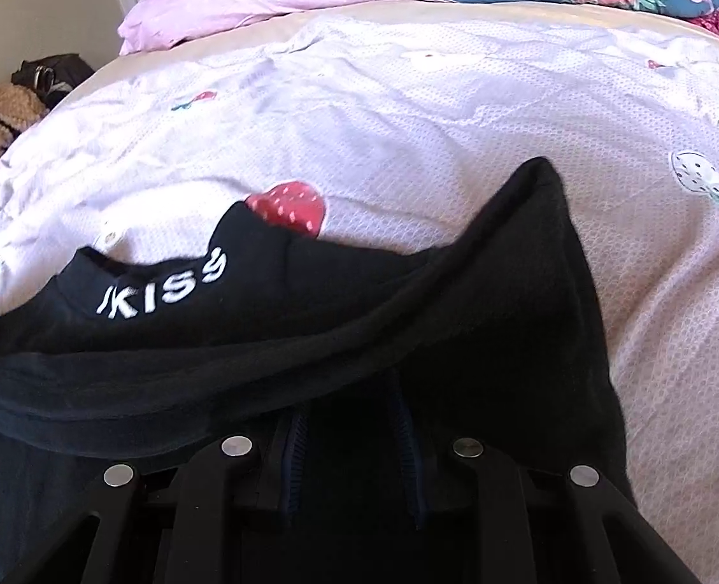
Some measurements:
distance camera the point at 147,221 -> 0.254 m
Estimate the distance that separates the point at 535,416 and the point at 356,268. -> 0.103 m
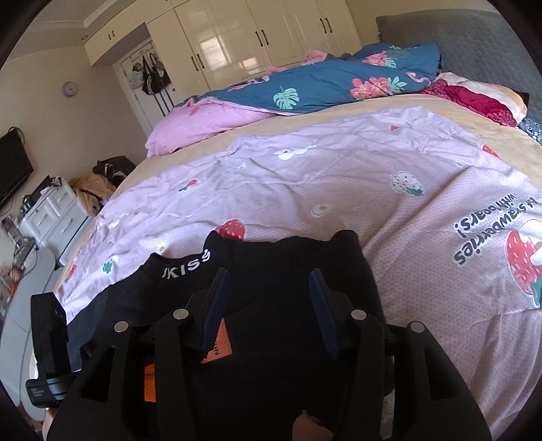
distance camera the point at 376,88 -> 0.675 m
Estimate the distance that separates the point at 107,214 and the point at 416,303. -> 0.857 m
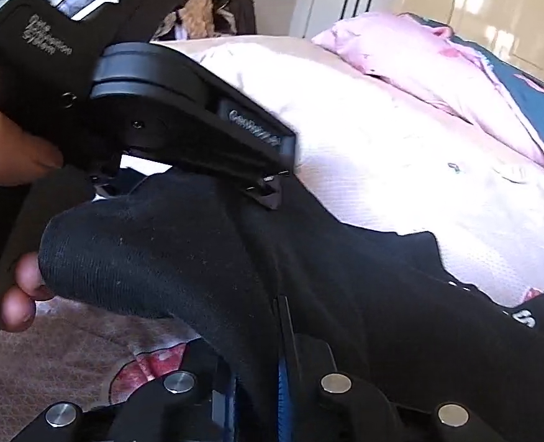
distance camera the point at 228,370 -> 0.087 m
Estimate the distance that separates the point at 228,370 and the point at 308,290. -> 0.121 m
